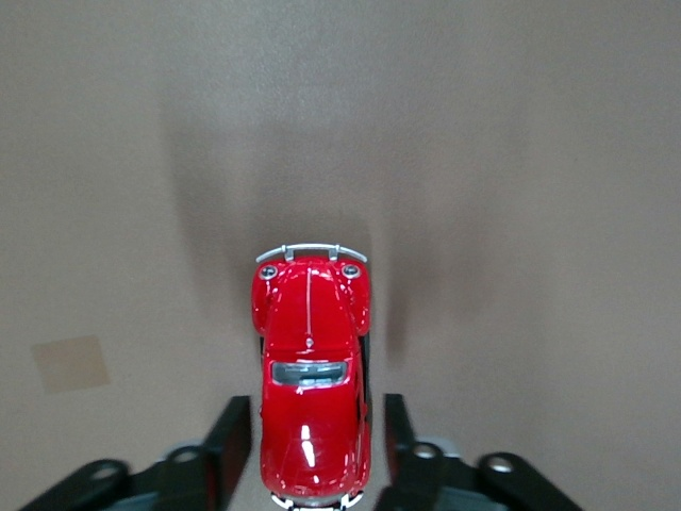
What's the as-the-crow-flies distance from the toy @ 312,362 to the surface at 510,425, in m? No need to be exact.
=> ~0.10 metres
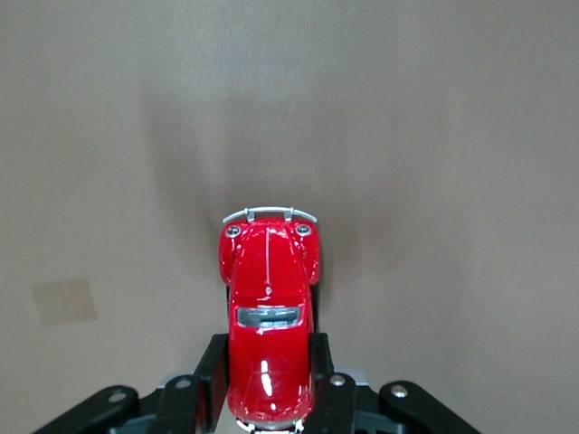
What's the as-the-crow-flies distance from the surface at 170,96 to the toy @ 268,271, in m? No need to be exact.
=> ~0.09 metres
